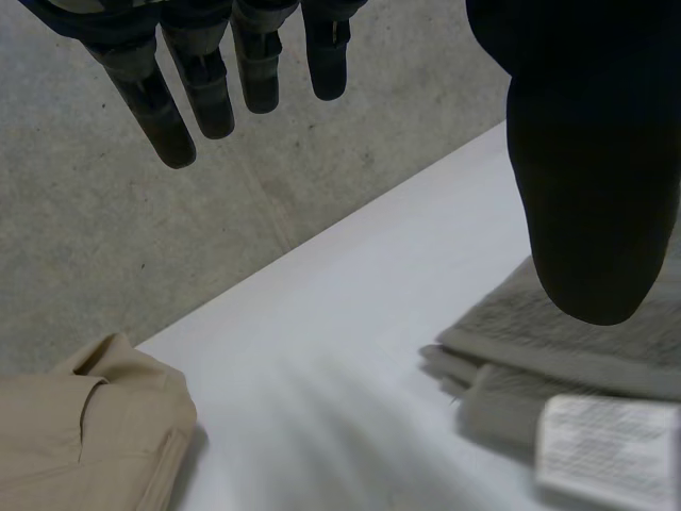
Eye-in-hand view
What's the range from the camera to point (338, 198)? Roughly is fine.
about 0.75m
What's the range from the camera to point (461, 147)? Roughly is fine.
about 0.86m
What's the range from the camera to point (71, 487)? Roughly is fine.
about 0.25m
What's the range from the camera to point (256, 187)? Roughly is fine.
about 0.68m
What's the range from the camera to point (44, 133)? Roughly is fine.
about 0.55m
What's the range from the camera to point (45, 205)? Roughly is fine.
about 0.56m
